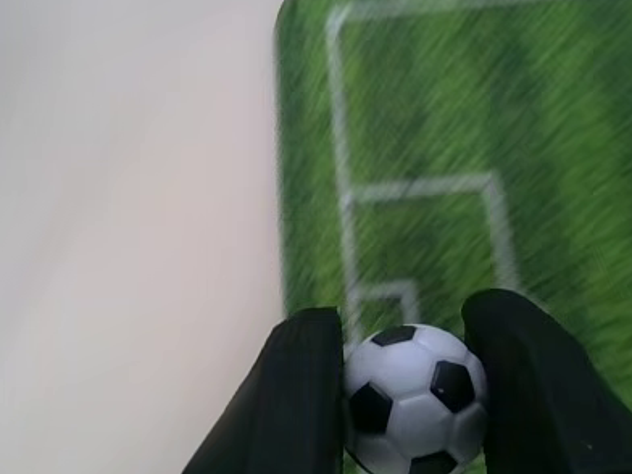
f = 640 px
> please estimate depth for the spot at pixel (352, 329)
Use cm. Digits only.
11.9
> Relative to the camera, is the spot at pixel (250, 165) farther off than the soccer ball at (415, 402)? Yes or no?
Yes.
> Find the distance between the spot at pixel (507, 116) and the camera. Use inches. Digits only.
5.1
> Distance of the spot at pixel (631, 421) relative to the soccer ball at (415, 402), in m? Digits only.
0.026
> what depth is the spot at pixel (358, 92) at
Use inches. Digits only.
5.5
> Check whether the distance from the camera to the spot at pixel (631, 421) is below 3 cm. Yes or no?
No.
